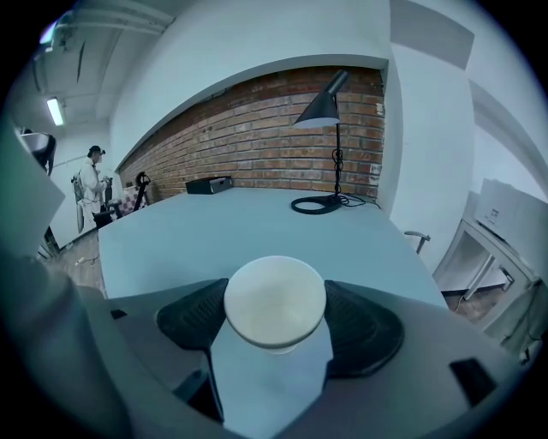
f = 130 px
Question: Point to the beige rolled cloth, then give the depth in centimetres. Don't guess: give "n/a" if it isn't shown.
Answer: n/a

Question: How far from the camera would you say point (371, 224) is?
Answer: 32.8 centimeters

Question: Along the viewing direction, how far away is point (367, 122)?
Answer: 45.9 centimeters

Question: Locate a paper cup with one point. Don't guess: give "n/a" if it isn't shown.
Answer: (274, 302)

